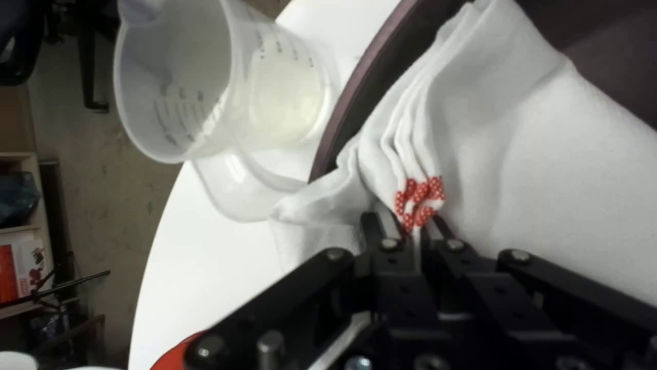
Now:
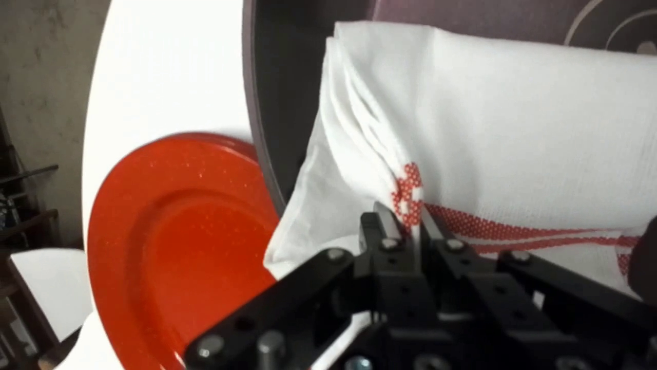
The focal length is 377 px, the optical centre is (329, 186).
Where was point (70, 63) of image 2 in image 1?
[131, 177]
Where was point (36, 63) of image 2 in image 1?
[102, 178]
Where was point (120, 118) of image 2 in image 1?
[173, 289]
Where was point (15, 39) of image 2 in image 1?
[88, 158]
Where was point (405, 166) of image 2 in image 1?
moved
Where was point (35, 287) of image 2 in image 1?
out of view
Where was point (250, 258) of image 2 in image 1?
out of view
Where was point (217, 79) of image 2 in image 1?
[268, 267]
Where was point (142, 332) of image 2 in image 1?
out of view
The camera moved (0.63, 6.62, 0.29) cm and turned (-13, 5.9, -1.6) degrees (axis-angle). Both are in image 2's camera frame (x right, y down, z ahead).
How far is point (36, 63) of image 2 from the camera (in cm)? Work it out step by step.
In image 1: (102, 178)
Lens distortion: small
Corrected for the turn = (102, 178) rotated by (13, -5.9, 1.6) degrees = (38, 79)
Disparity in y = 79 - 63 = 16 px
Pixels from centre = 79 - 186 = -107 px
Depth = (focal length × move down - pixels from centre × move ahead) / disparity = (377 × 6.62 - (-107) × 0.29) / 16 = (2495.74 - (-31.03)) / 16 = 2526.77 / 16 = 157.9 cm
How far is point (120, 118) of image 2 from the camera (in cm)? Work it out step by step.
In image 1: (173, 289)
Lens distortion: small
Corrected for the turn = (173, 289) rotated by (13, -5.9, 1.6) degrees = (130, 199)
Disparity in y = 199 - 118 = 81 px
Pixels from centre = 199 - 186 = 13 px
Depth = (focal length × move down - pixels from centre × move ahead) / disparity = (377 × 6.62 - 13 × 0.29) / 81 = (2495.74 - 3.77) / 81 = 2491.97 / 81 = 30.8 cm
